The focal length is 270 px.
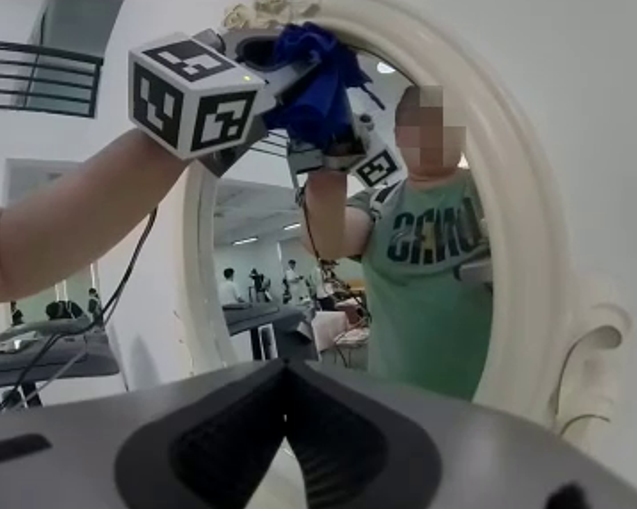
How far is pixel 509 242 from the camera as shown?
15.5cm

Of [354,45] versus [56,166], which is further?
[56,166]

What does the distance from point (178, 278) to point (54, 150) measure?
7.781ft

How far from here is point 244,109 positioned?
0.18m

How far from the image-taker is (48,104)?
1562 millimetres

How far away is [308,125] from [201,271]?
34.2 cm

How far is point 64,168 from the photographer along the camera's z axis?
1.71 meters

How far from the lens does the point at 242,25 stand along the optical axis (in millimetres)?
270

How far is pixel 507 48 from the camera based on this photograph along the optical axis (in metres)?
0.14

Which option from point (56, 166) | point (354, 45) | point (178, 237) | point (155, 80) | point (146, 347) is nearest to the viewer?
point (155, 80)

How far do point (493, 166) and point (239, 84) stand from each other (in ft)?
0.59

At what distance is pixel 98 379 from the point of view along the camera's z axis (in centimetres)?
62.5

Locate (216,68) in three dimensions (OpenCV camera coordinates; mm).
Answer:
(-70, -132, 156)

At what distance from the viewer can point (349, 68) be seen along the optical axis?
25.1 cm

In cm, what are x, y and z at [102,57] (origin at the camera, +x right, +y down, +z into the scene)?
(-227.2, -208.4, 188.1)

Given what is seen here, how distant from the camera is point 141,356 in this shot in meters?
0.90

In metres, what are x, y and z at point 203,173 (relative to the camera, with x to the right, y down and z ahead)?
(-0.209, -0.148, 0.450)

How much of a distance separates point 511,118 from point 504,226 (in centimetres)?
6.9

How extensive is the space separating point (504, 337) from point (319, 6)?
13.23 inches

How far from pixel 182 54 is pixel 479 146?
0.22m

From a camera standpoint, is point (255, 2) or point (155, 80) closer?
point (155, 80)

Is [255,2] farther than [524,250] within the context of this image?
Yes

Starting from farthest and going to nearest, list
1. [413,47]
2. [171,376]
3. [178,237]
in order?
[171,376] > [178,237] > [413,47]
